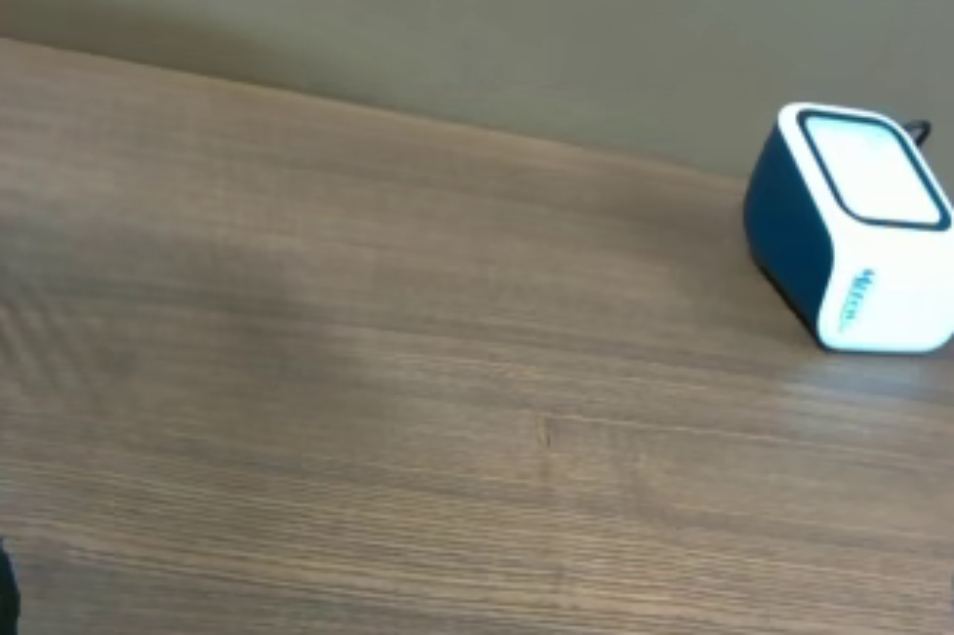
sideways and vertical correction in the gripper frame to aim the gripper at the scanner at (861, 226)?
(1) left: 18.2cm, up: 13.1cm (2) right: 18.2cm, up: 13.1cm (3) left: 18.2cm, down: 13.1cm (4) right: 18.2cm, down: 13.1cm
(4) right: 18.2cm, down: 13.1cm
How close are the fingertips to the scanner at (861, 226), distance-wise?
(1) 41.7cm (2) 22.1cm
(1) 41.7cm
